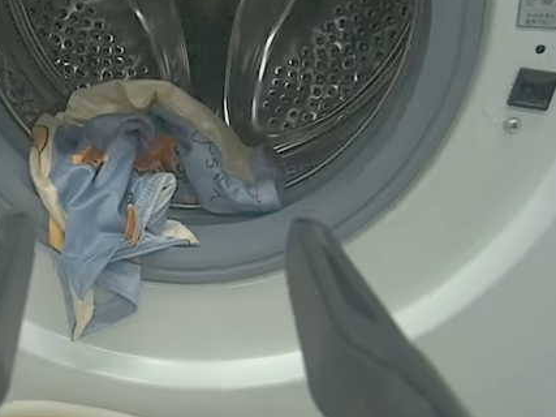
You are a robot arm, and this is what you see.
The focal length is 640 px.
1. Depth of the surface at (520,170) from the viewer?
Roughly 40cm from the viewpoint.
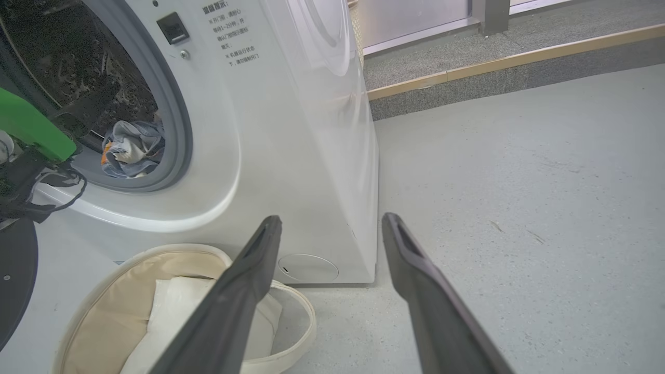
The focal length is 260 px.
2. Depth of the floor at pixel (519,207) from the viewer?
Roughly 53cm from the viewpoint.
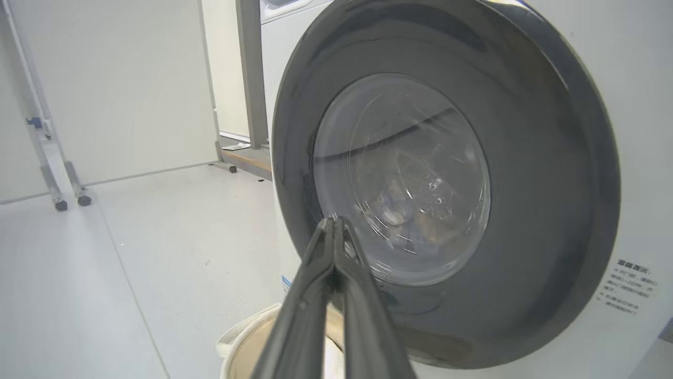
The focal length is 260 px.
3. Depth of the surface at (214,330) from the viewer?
Roughly 71cm from the viewpoint.
